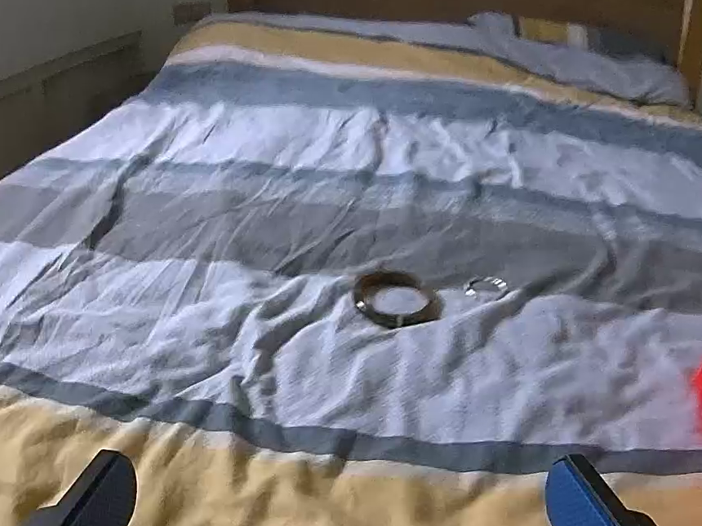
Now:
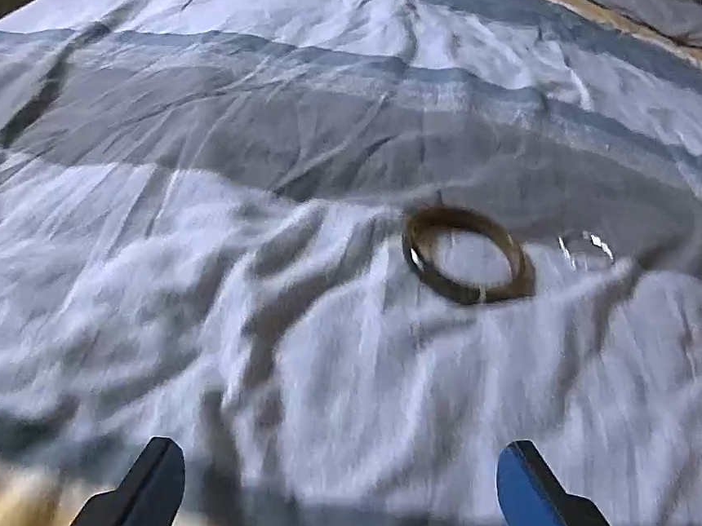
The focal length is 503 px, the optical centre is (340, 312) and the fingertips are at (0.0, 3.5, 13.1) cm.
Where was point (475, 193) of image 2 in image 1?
[407, 261]
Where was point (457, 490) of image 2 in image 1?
[376, 420]
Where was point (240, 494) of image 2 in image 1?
[251, 423]
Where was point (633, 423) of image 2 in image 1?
[502, 386]
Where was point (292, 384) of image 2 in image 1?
[282, 373]
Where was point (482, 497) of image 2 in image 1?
[391, 424]
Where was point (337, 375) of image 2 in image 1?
[308, 366]
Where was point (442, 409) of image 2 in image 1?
[368, 380]
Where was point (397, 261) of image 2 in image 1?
[349, 305]
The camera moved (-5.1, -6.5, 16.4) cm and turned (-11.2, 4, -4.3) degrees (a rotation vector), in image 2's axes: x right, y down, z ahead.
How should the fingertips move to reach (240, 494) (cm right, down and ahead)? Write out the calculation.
Same point in image 1: (251, 423)
Lens distortion: small
Corrected for the turn = (251, 423) rotated by (11.2, -4, 4.3) degrees = (212, 316)
Shift in y = 316 − 494 = -178 px
Pixels from centre = 316 − 312 = 4 px
Depth = (focal length × move down − pixels from centre × move ahead) ÷ shift = (503 × (-6.5) − 4 × 16.4) ÷ (-178) = (-3269.5 − 65.6) ÷ (-178) = -3335.1 ÷ (-178) = 18.7 cm
Right of the camera ≈ -4.0 cm
Down from the camera ≈ 7.2 cm
From the fingertips = (right, down, depth) − fingertips = (-4.0, 7.2, 18.7) − (0.0, 3.5, 13.1) = (-4.0, 3.7, 5.6) cm
Would closing now pinch that exact spot? no
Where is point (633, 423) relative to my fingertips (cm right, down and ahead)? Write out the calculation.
Same point in image 1: (502, 386)
Lens distortion: too large to triangulate
Depth by eye ≈ 21.7 cm
Right of the camera ≈ 14.7 cm
Down from the camera ≈ 5.6 cm
From the fingertips = (right, down, depth) − fingertips = (14.7, 5.6, 21.7) − (0.0, 3.5, 13.1) = (14.7, 2.1, 8.6) cm
Would closing now pinch that exact spot? no
